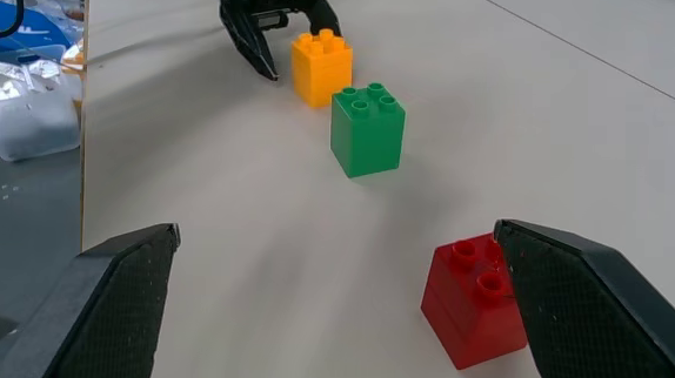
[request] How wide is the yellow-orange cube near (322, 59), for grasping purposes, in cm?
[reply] It's about 4.1 cm across.
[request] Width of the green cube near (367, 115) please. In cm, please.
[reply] roughly 4.1 cm
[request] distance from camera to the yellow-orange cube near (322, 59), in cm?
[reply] That's 30.1 cm.
